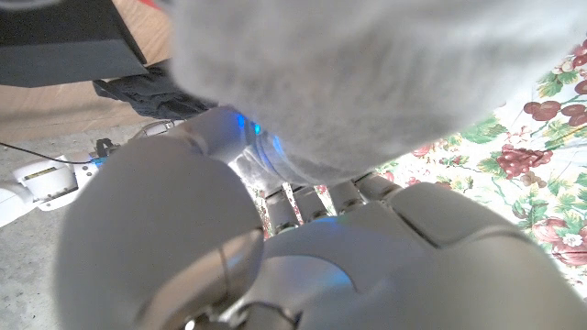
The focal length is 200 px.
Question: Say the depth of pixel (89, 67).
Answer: Its depth is about 23.8 centimeters.

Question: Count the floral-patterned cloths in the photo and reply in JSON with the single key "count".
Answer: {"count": 1}

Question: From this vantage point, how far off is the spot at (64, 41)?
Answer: 19.3 centimeters.

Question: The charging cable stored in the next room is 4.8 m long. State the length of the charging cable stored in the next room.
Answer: The charging cable is 4.8 m long.

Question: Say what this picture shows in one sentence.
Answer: A grey robotic hand is seen up close beside a fuzzy, light grey item, with a floral-patterned cloth behind it.

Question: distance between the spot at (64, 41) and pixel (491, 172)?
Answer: 82.5 centimeters

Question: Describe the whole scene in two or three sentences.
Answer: A grey robotic hand fills the lower part of the view, with a soft, fuzzy light grey item above it and a bluish glow where they meet. On the right is a white cloth printed with red fruit, flowers and green leaves. On the left are a dark boxy object, some crumpled black material and a white device on a grey floor.

